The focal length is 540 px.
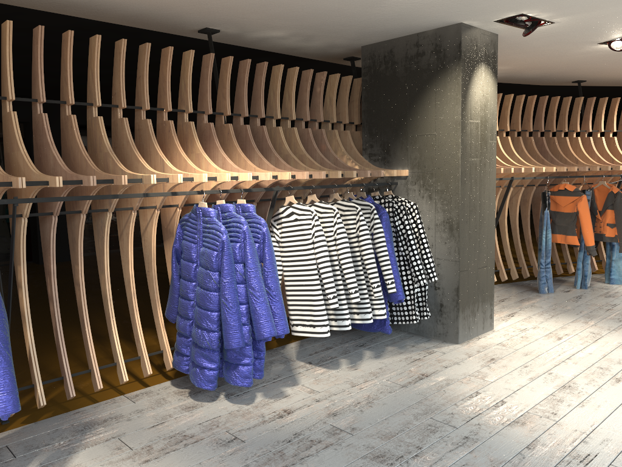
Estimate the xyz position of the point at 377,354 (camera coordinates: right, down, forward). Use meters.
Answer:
(0.57, 1.10, 4.58)

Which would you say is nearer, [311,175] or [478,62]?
[311,175]

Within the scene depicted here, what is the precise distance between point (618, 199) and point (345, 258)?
4447 millimetres

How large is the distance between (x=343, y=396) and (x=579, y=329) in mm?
2766

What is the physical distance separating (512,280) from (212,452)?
17.3ft

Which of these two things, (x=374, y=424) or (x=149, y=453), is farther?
(x=374, y=424)

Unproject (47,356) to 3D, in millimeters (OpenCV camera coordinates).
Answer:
(-2310, 1157, 4713)

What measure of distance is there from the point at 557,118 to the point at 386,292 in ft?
41.3

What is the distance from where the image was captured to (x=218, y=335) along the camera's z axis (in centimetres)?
360

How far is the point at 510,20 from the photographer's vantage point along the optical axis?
4.45m

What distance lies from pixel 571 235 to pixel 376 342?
3.32 metres

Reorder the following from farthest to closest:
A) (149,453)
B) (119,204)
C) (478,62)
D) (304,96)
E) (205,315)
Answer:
(304,96) → (478,62) → (119,204) → (205,315) → (149,453)

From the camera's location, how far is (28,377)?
422 centimetres

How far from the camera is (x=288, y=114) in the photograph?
16.5ft

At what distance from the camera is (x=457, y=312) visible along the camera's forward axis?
478cm

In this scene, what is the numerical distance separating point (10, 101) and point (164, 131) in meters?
1.09

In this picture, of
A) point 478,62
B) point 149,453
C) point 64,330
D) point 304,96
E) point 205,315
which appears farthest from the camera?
point 64,330

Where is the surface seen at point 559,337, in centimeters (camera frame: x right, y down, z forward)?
(228, 104, 495)

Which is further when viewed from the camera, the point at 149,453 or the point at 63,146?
the point at 63,146

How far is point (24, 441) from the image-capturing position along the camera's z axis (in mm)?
3179

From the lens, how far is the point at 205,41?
5516mm

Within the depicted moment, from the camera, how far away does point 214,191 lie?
12.2 ft

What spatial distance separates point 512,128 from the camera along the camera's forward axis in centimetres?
728
